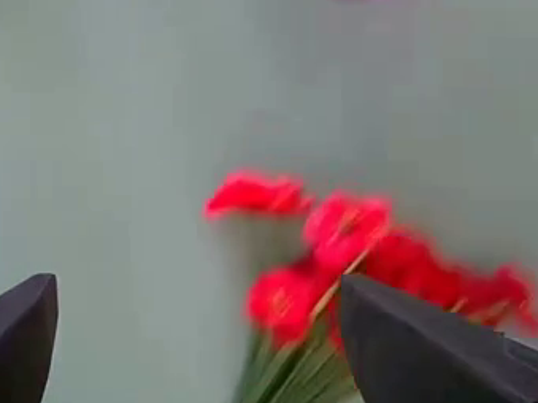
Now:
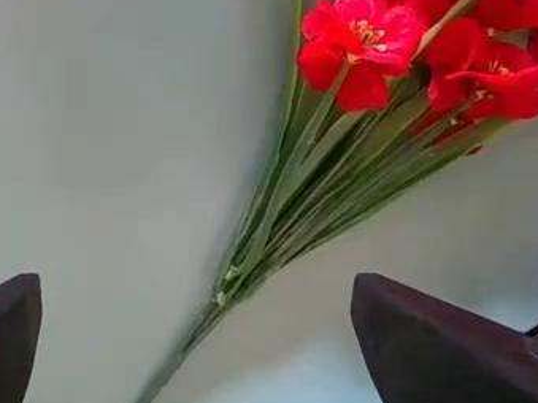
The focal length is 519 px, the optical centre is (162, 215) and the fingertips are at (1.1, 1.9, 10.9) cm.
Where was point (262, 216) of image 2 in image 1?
out of view
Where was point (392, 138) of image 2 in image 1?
[320, 365]
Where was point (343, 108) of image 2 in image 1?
[281, 345]
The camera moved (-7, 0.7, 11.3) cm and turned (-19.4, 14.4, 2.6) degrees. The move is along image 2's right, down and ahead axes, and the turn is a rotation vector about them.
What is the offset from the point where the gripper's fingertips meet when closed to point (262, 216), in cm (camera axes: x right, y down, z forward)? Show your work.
Match in image 1: out of view, so can't triangulate
Depth ≈ 21.3 cm
Right of the camera = (x − centre x) × depth / focal length = (262 − 162) × 21.3 / 519 = 4.1 cm
Down from the camera = (y − centre y) × depth / focal length = (216 − 215) × 21.3 / 519 = 0.0 cm
From the fingertips = (right, down, depth) − fingertips = (4.1, 0.0, 21.3) − (1.1, 1.9, 10.9) = (3.0, -1.9, 10.4) cm
Between the fingers? no
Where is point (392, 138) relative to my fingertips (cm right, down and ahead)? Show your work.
Match in image 1: (320, 365)
Lens distortion: small
Corrected for the turn = (320, 365) rotated by (19.4, -14.4, -2.6) degrees = (183, 178)
Parallax in x = 183 − 392 = -209 px
Pixels from centre = 183 − 162 = 21 px
Depth = (focal length × move right − pixels from centre × move ahead) / parallax = (519 × (-7) − 21 × 11.3) / (-209) = (-3633 − 237.3) / (-209) = -3870.3 / (-209) = 18.5 cm
Right of the camera = (x − centre x) × depth / focal length = (392 − 162) × 18.5 / 519 = 8.2 cm
Down from the camera = (y − centre y) × depth / focal length = (138 − 215) × 18.5 / 519 = -2.7 cm
From the fingertips = (right, down, depth) − fingertips = (8.2, -2.7, 18.5) − (1.1, 1.9, 10.9) = (7.1, -4.6, 7.6) cm
Between the fingers? no
